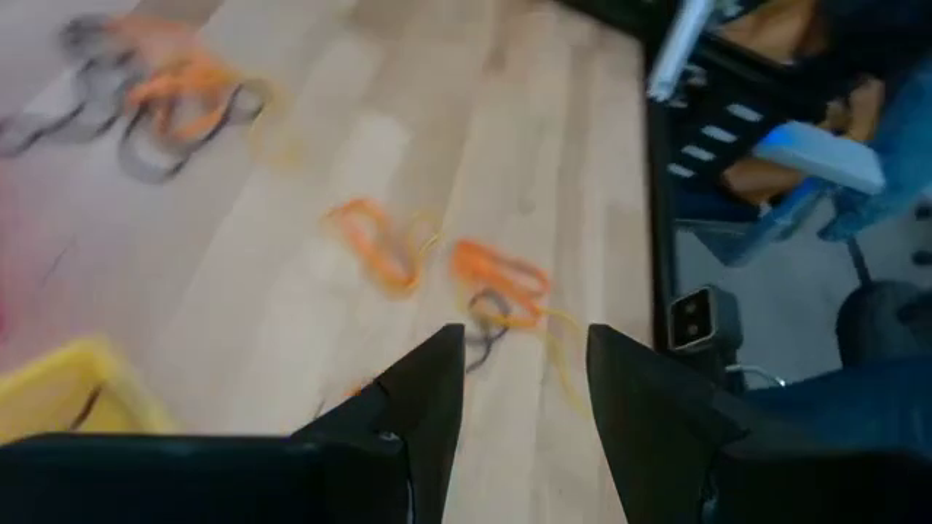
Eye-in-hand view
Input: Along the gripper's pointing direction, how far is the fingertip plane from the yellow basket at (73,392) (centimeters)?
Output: Around 8.1 cm forward.
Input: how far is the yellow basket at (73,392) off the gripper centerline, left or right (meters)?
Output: That's 0.189 m left.
